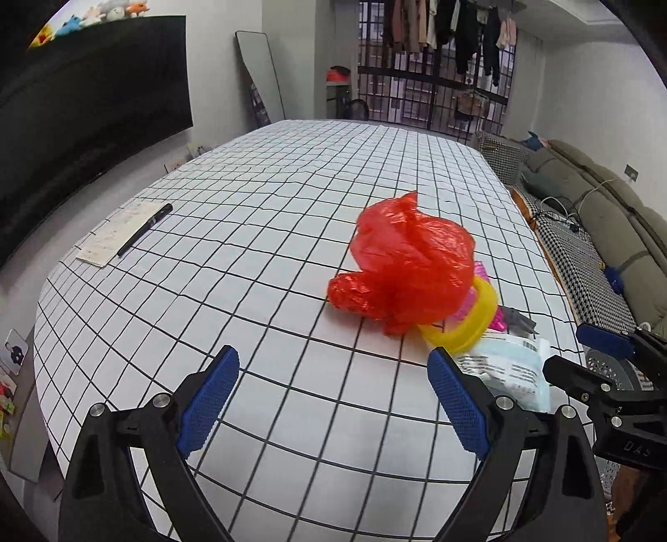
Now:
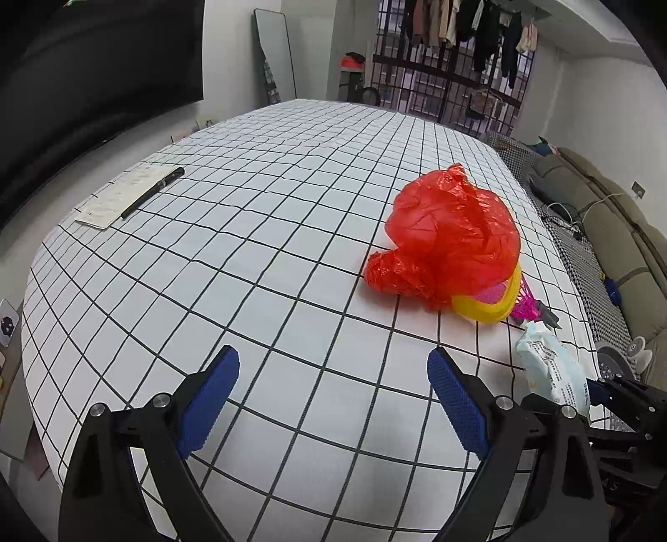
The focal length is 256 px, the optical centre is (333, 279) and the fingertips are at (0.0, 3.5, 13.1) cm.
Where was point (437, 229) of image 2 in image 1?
[390, 256]
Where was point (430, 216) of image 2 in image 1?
[383, 243]
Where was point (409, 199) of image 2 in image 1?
[363, 228]
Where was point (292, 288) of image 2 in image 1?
[264, 316]
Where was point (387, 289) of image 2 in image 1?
[351, 312]
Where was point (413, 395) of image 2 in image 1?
[373, 410]
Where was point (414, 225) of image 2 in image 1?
[370, 252]
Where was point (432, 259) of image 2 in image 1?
[387, 284]
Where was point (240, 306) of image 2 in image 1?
[220, 334]
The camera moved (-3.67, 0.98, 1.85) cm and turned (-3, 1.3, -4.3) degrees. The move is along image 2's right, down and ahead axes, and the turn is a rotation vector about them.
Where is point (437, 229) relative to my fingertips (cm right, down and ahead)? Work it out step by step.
In image 1: (390, 256)
Lens distortion: too large to triangulate
Depth ~ 16.1 cm
Right of the camera ~ 7.0 cm
Down from the camera ~ -3.3 cm
From the fingertips = (right, down, depth) - fingertips = (7.0, -3.3, 16.1) - (0.0, 3.5, 13.1) = (7.0, -6.8, 3.0) cm
Between the fingers? no
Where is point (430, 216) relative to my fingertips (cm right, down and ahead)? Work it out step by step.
In image 1: (383, 243)
Lens distortion: too large to triangulate
Depth ~ 15.9 cm
Right of the camera ~ 6.5 cm
Down from the camera ~ -4.2 cm
From the fingertips = (right, down, depth) - fingertips = (6.5, -4.2, 15.9) - (0.0, 3.5, 13.1) = (6.5, -7.7, 2.8) cm
Between the fingers? no
